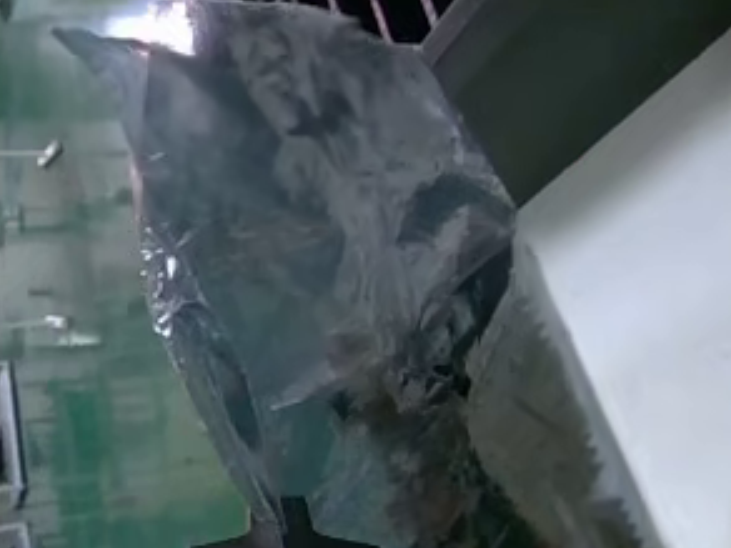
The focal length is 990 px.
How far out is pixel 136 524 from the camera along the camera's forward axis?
14.257 feet

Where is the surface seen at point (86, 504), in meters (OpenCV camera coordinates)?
(-1.447, 1.190, 5.086)

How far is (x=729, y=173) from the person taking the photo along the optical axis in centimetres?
49.0

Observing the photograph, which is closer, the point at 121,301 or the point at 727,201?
the point at 727,201

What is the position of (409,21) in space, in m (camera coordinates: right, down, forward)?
(0.023, -0.136, 0.523)

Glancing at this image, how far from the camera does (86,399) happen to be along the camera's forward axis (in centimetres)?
500.4

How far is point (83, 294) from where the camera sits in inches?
192.79

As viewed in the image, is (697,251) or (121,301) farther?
(121,301)

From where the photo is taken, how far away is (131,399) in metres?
4.325

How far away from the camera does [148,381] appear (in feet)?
13.439

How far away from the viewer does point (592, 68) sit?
0.482m

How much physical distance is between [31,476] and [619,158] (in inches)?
245.13

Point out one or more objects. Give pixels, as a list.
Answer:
- bag (324, 304)

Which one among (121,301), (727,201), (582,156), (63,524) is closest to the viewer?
(727,201)

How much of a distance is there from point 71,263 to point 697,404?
16.076 feet

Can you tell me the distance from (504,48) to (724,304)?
169 mm

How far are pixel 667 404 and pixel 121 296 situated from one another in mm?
4009

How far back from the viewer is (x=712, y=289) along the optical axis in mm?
505
